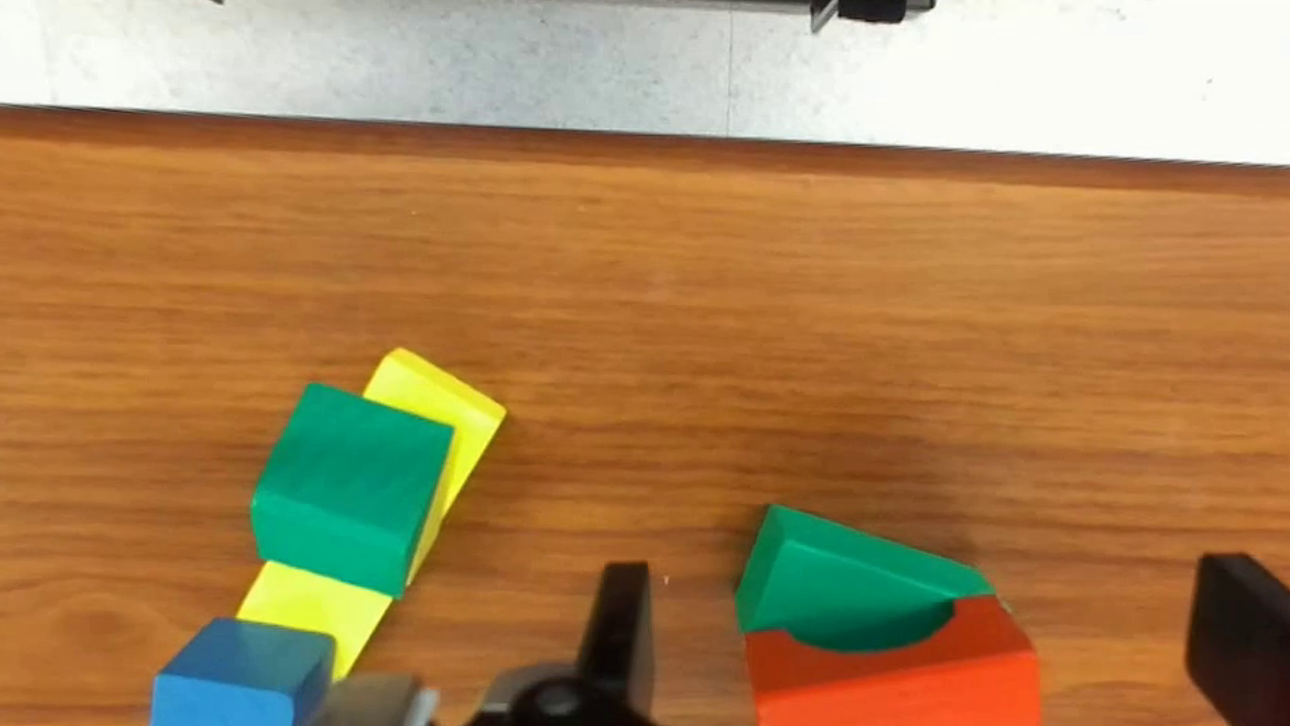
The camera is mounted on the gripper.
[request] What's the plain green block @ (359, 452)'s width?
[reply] About 0.029 m.
